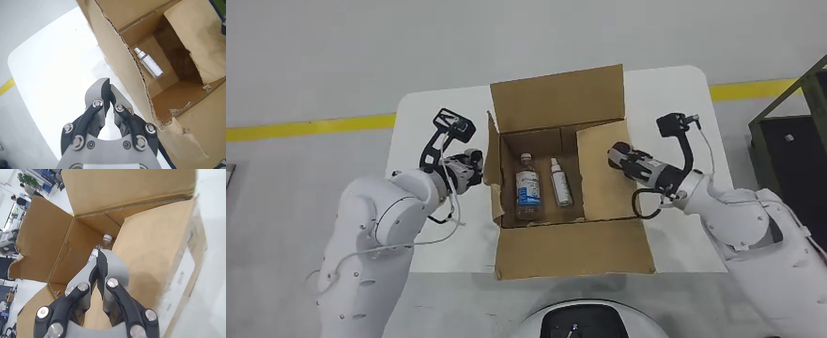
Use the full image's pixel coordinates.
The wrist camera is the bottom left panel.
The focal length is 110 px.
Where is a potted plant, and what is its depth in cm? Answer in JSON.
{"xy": [28, 180], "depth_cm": 526.7}
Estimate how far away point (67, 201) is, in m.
3.12
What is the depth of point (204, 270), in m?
0.20
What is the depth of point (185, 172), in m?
0.10
